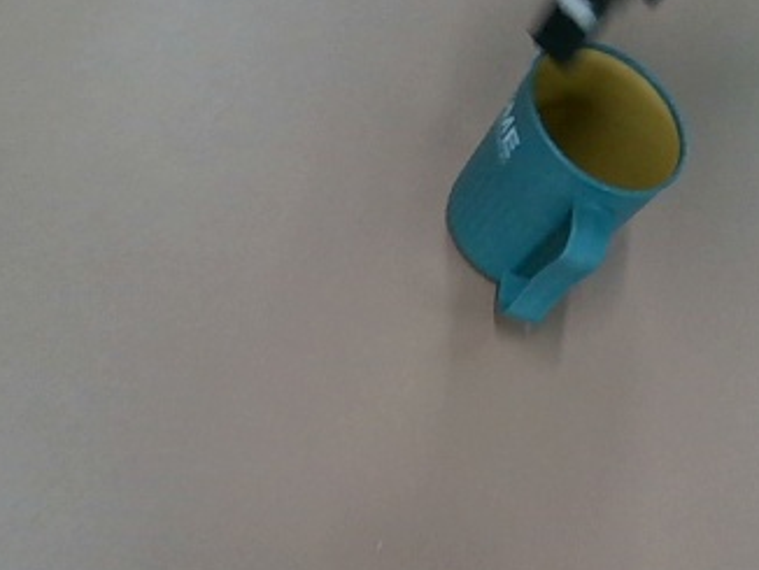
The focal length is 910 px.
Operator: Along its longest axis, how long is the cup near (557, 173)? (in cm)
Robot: 11.9 cm.
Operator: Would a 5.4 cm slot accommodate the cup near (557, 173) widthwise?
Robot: No.
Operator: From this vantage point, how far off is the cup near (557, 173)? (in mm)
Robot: 370 mm.
